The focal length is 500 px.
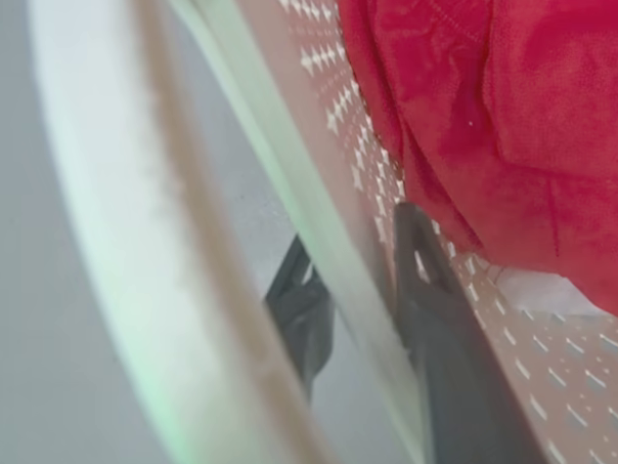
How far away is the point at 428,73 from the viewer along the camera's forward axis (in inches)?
7.27

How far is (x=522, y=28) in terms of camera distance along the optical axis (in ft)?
0.514

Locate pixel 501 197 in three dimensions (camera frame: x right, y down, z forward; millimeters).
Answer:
(72, -13, 181)

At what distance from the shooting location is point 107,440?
0.307m

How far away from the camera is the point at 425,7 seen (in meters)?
0.179

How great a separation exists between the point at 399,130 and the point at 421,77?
0.023m

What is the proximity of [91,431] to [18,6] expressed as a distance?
0.226 m

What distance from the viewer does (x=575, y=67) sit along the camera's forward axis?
15.1cm

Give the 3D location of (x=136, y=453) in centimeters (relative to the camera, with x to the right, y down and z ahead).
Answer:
(-9.5, 12.3, 30.6)

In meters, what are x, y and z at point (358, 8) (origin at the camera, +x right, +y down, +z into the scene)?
(0.019, -0.087, 0.188)

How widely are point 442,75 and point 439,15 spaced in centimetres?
2.2

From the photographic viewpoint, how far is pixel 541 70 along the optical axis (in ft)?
0.510

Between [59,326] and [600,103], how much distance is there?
0.279 meters

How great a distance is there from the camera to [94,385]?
296 millimetres

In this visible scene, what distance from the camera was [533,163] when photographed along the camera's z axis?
0.552ft

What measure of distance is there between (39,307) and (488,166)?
242mm

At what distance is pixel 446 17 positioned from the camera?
0.177 m
